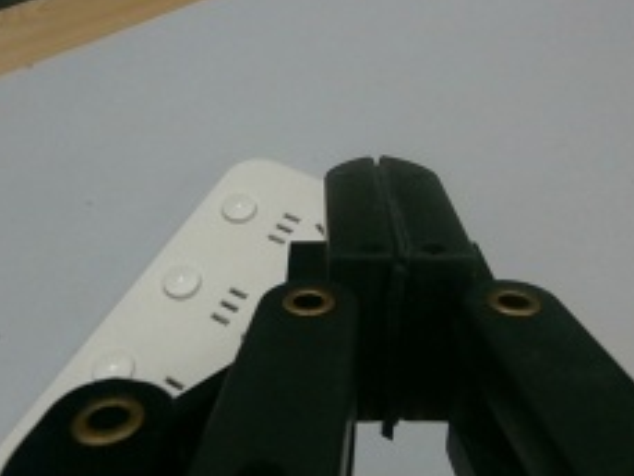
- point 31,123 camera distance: 34.1 centimeters
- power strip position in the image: 197,283
